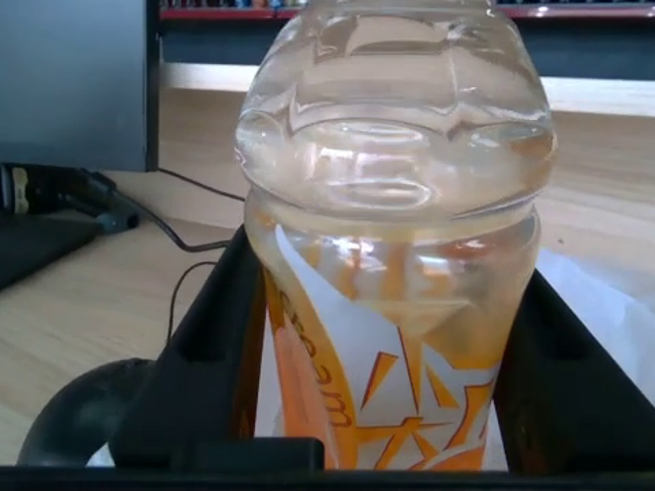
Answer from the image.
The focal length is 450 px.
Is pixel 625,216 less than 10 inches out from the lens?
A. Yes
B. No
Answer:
B. No
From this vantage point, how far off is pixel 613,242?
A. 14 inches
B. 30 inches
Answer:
A. 14 inches
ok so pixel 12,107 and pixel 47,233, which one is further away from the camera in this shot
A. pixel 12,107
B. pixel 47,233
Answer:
B. pixel 47,233
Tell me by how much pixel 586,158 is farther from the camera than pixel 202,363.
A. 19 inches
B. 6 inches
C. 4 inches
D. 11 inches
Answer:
D. 11 inches
